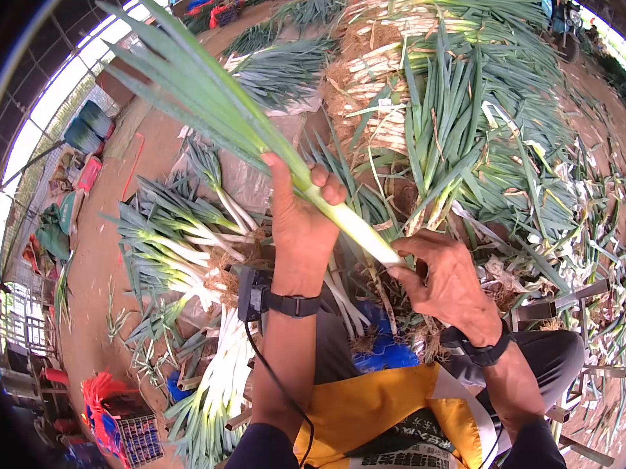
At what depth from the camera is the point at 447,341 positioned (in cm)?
26.1

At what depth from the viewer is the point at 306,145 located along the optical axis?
1.05 meters

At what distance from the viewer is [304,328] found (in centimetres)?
27.4

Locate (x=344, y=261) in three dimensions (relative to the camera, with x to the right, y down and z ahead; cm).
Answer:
(11.3, 9.8, 85.1)

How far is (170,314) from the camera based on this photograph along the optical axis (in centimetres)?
89.2

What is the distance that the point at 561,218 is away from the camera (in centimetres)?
53.4

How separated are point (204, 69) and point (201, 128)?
8.4 centimetres

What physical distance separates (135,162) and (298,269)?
2.10m

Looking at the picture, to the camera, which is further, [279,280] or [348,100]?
[348,100]

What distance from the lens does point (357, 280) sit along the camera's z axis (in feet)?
2.65

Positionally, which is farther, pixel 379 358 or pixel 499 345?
pixel 379 358

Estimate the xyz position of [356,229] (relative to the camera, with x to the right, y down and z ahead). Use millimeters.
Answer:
(51, -6, 281)

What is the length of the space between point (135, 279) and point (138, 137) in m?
1.45

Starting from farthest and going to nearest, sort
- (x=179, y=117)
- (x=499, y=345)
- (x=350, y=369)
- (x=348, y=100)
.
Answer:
(x=348, y=100), (x=350, y=369), (x=179, y=117), (x=499, y=345)

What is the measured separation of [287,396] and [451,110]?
0.87 m

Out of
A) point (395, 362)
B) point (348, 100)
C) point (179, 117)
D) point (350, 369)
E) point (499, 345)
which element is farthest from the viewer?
point (348, 100)

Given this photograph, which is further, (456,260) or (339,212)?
(339,212)

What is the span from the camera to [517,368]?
183mm

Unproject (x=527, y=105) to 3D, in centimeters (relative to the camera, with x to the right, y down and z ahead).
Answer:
(77.5, -49.0, 52.3)

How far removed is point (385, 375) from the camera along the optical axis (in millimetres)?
380

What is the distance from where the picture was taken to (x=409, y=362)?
609mm

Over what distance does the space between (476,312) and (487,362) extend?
0.08 m

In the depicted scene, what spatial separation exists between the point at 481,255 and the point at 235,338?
0.88 metres
